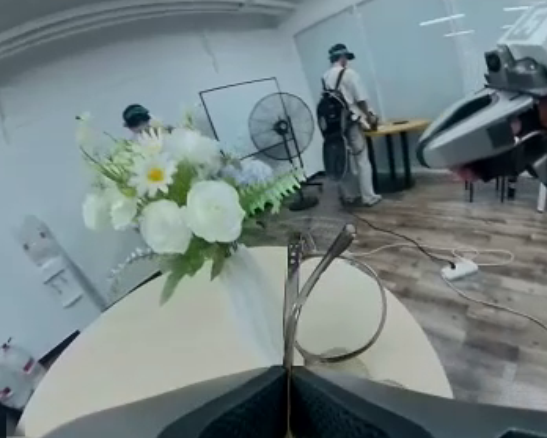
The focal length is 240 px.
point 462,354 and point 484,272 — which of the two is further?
point 484,272

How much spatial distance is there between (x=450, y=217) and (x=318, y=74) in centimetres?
275.4

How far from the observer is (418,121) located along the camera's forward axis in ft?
7.47

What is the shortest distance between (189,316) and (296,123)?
2774 mm

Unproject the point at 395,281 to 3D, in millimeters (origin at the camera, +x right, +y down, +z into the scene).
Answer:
(760, 378, 1333)

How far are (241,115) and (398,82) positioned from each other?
76.60 inches

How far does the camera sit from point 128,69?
211.8cm

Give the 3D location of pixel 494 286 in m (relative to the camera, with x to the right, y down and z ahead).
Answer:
(1.240, 0.340, 0.993)

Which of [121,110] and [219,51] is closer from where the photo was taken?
[121,110]

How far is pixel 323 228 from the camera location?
2.29 m

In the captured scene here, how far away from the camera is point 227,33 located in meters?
2.76

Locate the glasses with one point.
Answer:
(288,297)

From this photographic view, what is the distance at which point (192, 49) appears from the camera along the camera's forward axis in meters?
2.52

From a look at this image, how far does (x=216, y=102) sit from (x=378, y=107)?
2035 millimetres

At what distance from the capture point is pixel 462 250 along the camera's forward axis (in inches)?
52.86

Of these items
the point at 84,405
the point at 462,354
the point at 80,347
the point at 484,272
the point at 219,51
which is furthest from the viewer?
the point at 219,51

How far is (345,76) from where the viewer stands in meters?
2.05

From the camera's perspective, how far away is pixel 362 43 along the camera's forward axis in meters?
2.61
